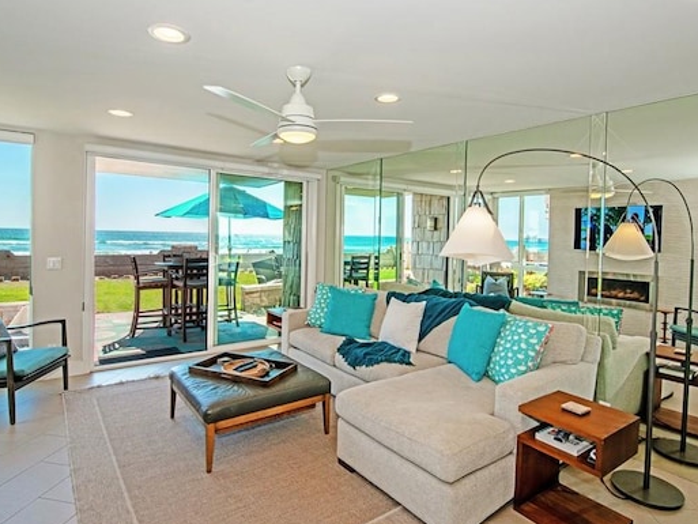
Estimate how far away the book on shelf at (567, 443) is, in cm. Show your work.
Edge pixels: (537, 430), (588, 451)
Real size ≈ 28.4 cm
Size in the image = sqrt((588 - 537)^2 + (451 - 430)^2) = 55 px
Focal length ≈ 420 px
Depth = focal length * real size / size in the image = 420 * 28.4 / 55 = 216.9 cm
